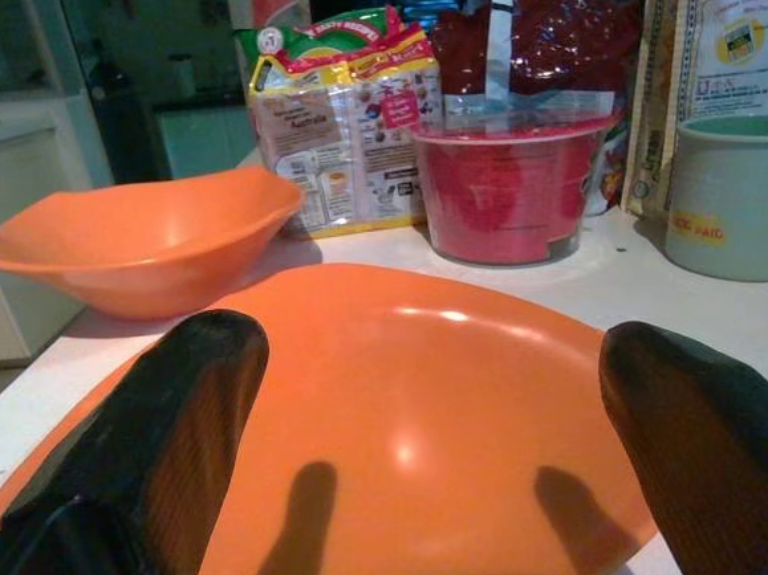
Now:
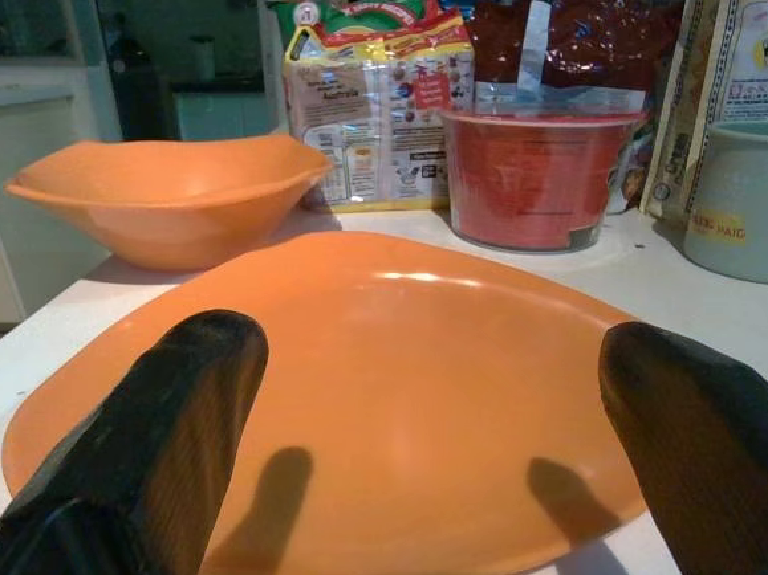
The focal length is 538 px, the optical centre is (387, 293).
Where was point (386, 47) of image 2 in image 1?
[351, 68]
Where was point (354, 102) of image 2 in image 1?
[323, 128]
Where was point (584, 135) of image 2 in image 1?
[552, 148]
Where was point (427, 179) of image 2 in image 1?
[404, 197]
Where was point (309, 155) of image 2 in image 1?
[281, 190]
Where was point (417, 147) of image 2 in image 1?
[390, 166]
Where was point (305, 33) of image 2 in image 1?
[268, 63]
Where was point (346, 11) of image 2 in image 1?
[310, 33]
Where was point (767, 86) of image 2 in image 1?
[734, 80]
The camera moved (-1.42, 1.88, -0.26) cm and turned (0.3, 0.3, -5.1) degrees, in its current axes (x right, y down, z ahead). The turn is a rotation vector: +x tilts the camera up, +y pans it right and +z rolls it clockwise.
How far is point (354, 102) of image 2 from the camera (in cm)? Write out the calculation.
In image 1: (323, 128)
Lens distortion: small
With the camera's turn undone = (323, 128) rotated by (-0.3, -0.3, 5.1) degrees = (335, 126)
Shift in y = 126 - 102 = 24 px
Pixels from centre = 126 - 293 = -167 px
Depth = (focal length × move down - pixels from centre × move ahead) / shift = (538 × 1.88 - (-167) × (-0.26)) / 24 = (1011.44 - 43.42) / 24 = 968.02 / 24 = 40.3 cm
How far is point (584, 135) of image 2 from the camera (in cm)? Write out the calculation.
In image 1: (552, 148)
Lens distortion: small
With the camera's turn undone = (552, 148) rotated by (-0.3, -0.3, 5.1) degrees = (561, 166)
Shift in y = 166 - 135 = 31 px
Pixels from centre = 166 - 293 = -127 px
Depth = (focal length × move down - pixels from centre × move ahead) / shift = (538 × 1.88 - (-127) × (-0.26)) / 31 = (1011.44 - 33.02) / 31 = 978.42 / 31 = 31.6 cm
